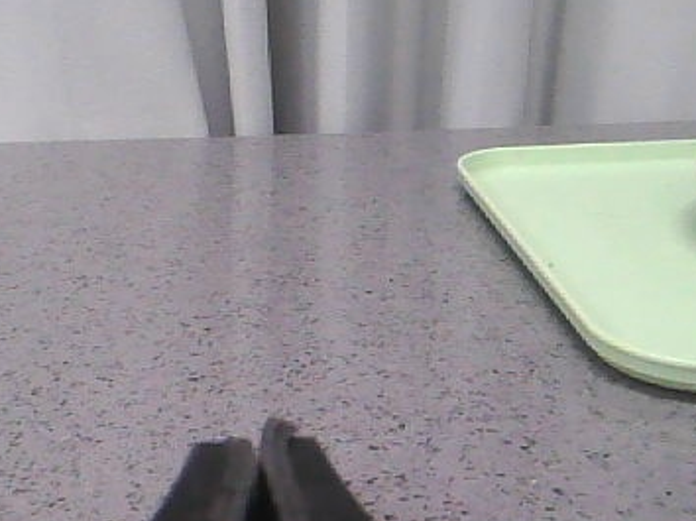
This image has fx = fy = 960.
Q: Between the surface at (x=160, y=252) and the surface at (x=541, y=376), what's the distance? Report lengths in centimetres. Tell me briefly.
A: Around 18.9 cm.
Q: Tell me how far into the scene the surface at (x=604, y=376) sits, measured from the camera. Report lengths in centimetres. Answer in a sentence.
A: The depth is 33.2 cm.
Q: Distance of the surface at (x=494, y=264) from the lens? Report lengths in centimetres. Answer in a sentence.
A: It's roughly 42.7 cm from the lens.
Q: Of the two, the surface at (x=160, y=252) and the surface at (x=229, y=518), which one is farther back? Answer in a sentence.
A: The surface at (x=160, y=252) is further away.
